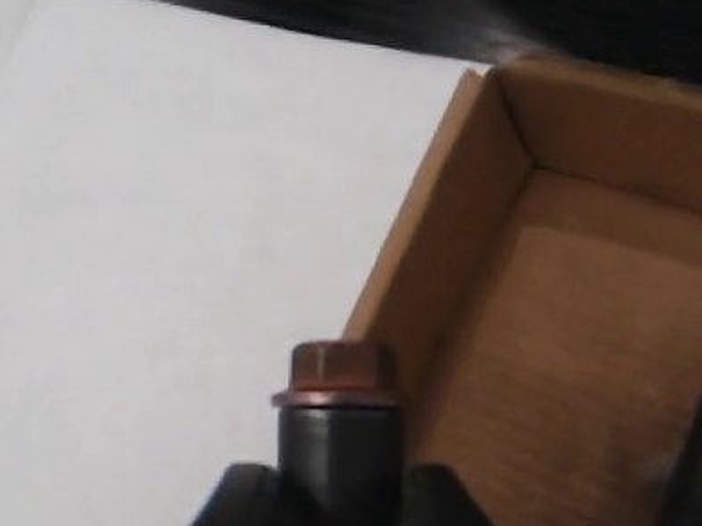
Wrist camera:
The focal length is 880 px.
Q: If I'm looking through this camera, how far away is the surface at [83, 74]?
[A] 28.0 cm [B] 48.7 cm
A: A
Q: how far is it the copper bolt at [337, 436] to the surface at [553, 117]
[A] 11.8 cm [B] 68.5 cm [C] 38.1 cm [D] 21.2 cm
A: A
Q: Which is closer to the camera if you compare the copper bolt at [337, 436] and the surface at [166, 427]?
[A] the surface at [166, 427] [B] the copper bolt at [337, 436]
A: B
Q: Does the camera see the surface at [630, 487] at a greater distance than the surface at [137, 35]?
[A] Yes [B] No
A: B
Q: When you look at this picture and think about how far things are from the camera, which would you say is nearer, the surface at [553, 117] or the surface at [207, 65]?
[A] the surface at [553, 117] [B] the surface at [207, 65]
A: A
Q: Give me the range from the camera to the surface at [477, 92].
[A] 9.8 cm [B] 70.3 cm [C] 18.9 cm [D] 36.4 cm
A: C
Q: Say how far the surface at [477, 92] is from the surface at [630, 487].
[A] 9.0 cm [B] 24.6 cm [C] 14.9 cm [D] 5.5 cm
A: A
